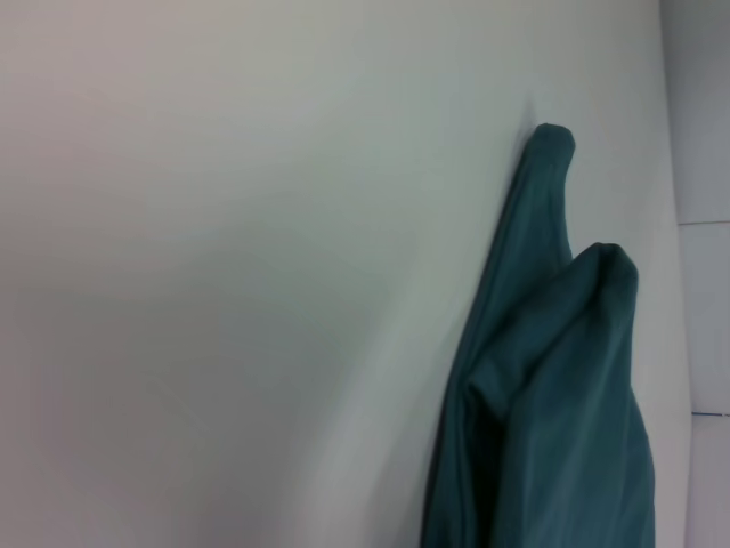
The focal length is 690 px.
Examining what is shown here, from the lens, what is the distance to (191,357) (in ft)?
0.38

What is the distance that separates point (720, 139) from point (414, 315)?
32.90 inches

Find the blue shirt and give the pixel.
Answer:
(559, 400)

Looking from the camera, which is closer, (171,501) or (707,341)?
(171,501)

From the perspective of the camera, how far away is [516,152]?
0.29m

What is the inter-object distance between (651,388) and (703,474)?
0.48 m

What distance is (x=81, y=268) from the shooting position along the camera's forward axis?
0.10 metres

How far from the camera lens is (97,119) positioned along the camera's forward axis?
100 millimetres

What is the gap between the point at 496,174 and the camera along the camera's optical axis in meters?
0.27

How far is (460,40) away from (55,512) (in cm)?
19.2

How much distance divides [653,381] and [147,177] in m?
0.69

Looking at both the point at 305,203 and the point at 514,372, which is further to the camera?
the point at 514,372

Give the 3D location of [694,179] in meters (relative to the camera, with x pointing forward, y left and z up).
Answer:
(0.923, -0.443, 0.130)

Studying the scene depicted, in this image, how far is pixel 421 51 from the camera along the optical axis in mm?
203

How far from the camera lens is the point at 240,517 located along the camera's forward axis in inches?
4.95

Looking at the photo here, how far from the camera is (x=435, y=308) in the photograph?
0.21 meters

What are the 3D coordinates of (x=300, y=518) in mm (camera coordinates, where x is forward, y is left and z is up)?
(143, 12, -49)

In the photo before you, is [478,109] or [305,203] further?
[478,109]
